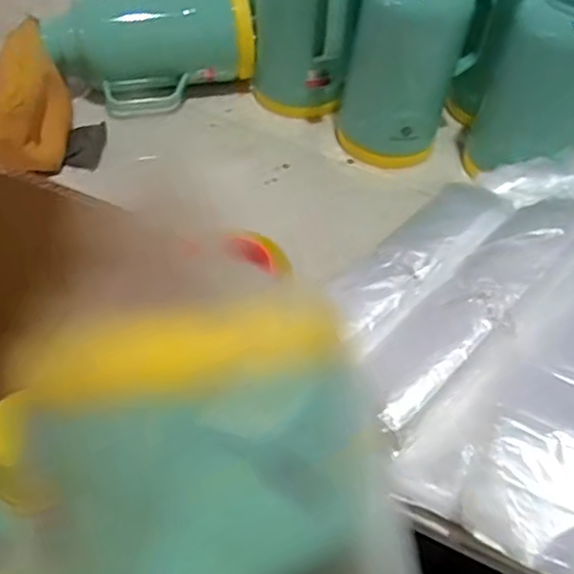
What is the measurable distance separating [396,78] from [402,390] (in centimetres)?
40.4

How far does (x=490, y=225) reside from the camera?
2.238 feet

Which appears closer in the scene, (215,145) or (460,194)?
(460,194)

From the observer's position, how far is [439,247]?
64.6cm

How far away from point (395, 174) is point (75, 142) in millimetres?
411

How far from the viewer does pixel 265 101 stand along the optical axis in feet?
2.980

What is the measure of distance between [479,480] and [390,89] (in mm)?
468

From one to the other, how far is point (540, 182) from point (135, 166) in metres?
0.498

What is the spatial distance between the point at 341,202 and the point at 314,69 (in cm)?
20.3

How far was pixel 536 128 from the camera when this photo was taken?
75.4 centimetres

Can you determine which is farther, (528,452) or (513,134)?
(513,134)

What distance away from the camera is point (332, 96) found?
0.866m

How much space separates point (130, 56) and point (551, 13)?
0.525 meters

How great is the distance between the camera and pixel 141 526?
20.1cm

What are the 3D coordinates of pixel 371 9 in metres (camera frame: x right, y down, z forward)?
(0.099, -0.322, 0.720)

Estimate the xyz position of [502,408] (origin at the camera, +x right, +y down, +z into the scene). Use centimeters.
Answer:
(18.8, 10.6, 53.9)

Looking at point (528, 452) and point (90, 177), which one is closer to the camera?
point (528, 452)

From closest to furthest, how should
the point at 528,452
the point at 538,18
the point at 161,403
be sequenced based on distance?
the point at 161,403 < the point at 528,452 < the point at 538,18

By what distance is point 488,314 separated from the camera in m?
0.580

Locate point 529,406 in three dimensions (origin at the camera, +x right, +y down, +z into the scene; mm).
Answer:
(211, 105, 540)

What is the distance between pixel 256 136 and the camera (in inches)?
33.18

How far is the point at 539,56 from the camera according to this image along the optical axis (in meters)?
0.697

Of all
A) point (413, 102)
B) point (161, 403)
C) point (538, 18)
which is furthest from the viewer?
point (413, 102)
